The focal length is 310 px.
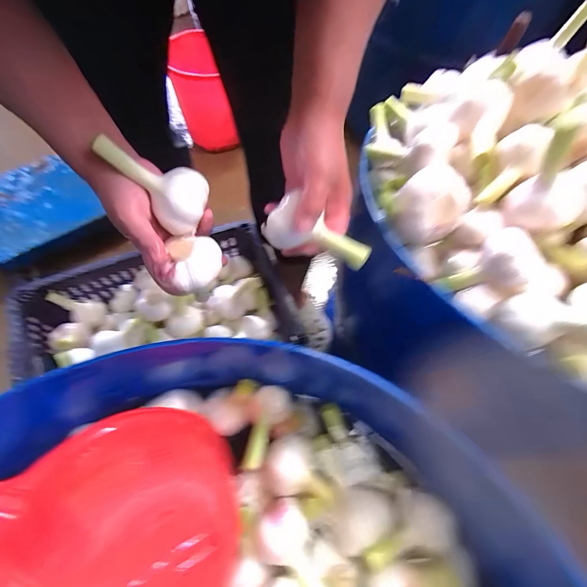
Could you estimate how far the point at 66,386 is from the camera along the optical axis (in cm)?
37.0

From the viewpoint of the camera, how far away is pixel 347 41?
0.26 meters

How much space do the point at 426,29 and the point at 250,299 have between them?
89.7cm

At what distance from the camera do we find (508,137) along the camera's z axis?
32.5cm

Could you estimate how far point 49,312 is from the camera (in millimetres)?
583

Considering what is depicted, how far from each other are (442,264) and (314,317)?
0.45 metres

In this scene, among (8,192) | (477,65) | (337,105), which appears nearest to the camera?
(337,105)

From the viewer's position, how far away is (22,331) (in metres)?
0.52

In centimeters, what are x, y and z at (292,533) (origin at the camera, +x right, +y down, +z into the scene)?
(-0.1, 23.1, 29.8)

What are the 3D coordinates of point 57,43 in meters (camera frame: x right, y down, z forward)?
(-0.212, -0.224, 0.278)

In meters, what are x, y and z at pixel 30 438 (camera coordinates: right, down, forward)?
(-0.270, 0.149, 0.318)

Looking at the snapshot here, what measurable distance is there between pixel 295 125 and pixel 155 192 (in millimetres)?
143

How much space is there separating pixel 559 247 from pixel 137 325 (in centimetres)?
61.3

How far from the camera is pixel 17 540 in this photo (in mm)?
219

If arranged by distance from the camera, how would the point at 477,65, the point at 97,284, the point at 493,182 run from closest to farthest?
the point at 493,182 < the point at 477,65 < the point at 97,284

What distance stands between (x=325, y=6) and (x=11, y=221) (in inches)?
36.08

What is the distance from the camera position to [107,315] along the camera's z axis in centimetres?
61.7

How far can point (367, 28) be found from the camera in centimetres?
26.4

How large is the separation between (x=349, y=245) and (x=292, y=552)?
29.4 centimetres

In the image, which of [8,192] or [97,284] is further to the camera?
[8,192]

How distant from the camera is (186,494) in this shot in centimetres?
25.8

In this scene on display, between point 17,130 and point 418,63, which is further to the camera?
point 17,130

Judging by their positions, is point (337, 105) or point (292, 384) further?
point (292, 384)
